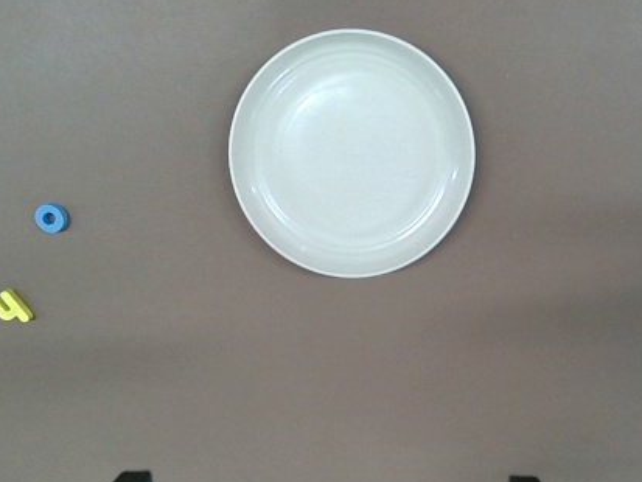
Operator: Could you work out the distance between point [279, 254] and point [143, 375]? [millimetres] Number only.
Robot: 180
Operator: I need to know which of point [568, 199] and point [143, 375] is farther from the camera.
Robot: point [143, 375]
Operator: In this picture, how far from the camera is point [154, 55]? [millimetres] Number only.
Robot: 510
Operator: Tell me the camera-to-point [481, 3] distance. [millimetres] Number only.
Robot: 474
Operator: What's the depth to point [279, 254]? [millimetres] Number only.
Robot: 539
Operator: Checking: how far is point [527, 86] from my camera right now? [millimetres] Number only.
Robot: 484
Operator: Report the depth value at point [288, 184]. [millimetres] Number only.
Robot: 516
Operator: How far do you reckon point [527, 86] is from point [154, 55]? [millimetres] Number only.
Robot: 306
